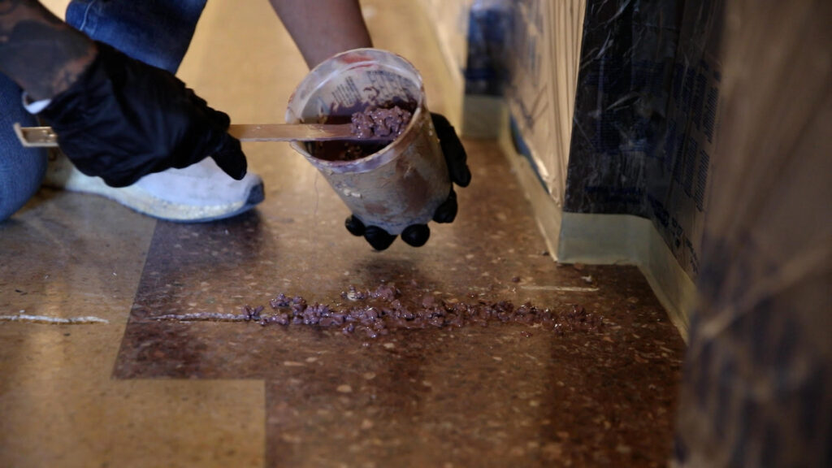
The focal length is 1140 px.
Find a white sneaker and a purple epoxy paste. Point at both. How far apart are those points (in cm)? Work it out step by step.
White sneaker: at (168, 191), depth ~ 106.7 cm
Purple epoxy paste: at (416, 313), depth ~ 93.2 cm
Gap across the image ~ 25.5 cm
Depth gap = 106.7 - 93.2 = 13.5 cm
Total distance = sqrt(gap across the image**2 + depth gap**2) = sqrt(25.5**2 + 13.5**2) = 28.9 cm
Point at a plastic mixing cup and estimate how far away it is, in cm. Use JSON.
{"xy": [392, 165], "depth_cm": 86.8}
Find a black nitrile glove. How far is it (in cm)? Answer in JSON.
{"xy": [137, 123], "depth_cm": 82.6}
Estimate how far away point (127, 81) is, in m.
0.821
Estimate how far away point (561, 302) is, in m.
0.960
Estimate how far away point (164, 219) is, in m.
1.083
